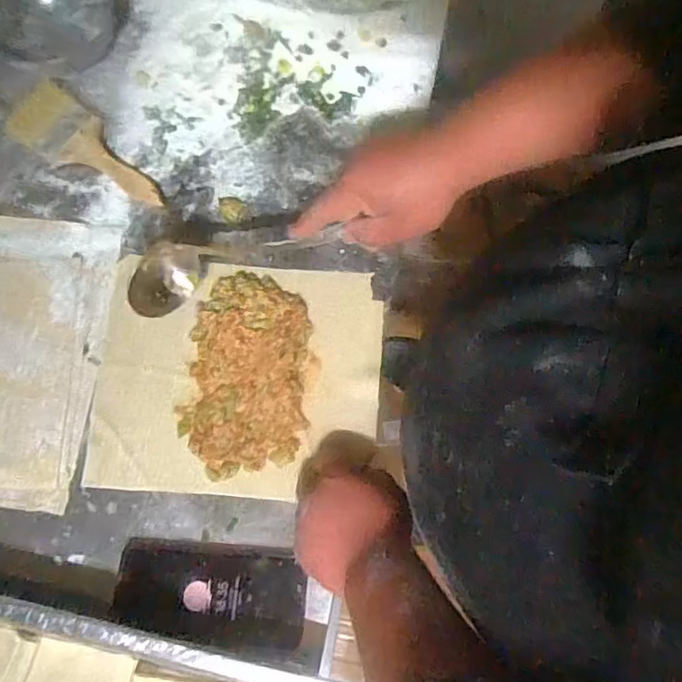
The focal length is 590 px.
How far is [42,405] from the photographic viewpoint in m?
0.575

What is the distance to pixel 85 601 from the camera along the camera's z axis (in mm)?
515

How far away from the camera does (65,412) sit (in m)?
0.576

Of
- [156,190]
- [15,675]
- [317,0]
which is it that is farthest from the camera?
[317,0]

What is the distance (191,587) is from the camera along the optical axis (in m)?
0.525

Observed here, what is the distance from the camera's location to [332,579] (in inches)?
18.48

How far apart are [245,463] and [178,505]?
0.074 metres

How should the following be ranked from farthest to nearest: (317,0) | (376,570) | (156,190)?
(317,0)
(156,190)
(376,570)

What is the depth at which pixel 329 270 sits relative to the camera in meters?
0.612

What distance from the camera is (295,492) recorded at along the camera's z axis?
0.557 meters

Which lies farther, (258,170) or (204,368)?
(258,170)

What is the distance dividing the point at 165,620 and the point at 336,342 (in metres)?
0.287

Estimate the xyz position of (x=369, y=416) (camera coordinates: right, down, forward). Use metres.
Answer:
(0.028, 0.072, 0.571)

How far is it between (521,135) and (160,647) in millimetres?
475

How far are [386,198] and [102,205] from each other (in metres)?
0.343

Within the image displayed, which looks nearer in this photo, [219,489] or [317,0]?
[219,489]

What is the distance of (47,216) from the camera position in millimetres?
635

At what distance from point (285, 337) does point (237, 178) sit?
0.194 metres

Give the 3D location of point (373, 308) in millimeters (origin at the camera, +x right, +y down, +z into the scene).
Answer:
(34, -33, 604)

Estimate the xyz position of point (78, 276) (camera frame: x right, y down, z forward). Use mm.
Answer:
(-271, -67, 618)

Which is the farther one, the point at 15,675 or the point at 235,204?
the point at 235,204

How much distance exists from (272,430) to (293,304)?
0.127 m

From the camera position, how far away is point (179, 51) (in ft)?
2.275
